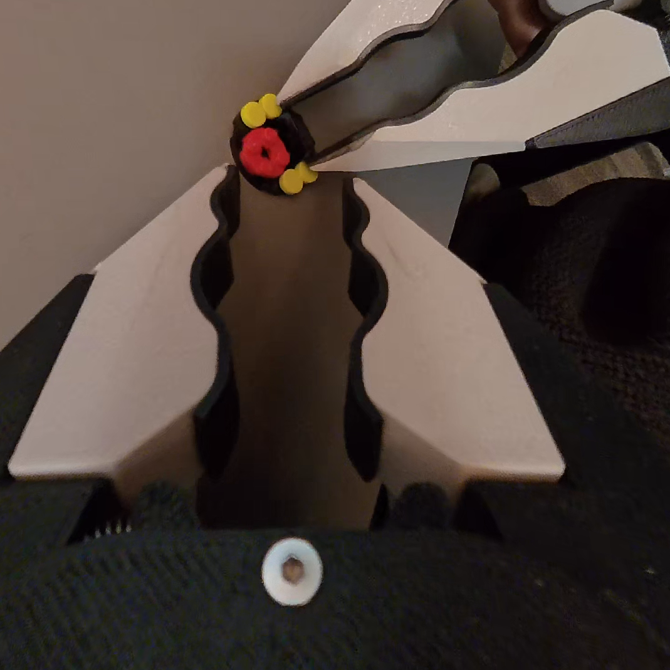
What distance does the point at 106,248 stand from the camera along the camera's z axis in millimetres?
122

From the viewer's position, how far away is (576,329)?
0.20 meters

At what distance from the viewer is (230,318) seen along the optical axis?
0.15m

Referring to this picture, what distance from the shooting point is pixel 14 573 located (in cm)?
5.8

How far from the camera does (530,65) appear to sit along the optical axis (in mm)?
130

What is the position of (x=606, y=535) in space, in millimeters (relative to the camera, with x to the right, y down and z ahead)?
(30, 21, 65)

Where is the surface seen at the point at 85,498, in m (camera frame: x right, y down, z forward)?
(-0.030, 0.018, 0.064)

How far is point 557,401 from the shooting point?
78 mm

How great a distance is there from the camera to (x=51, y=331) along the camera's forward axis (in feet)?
0.27

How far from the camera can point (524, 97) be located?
0.437 feet

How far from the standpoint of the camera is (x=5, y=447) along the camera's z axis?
6.7 centimetres
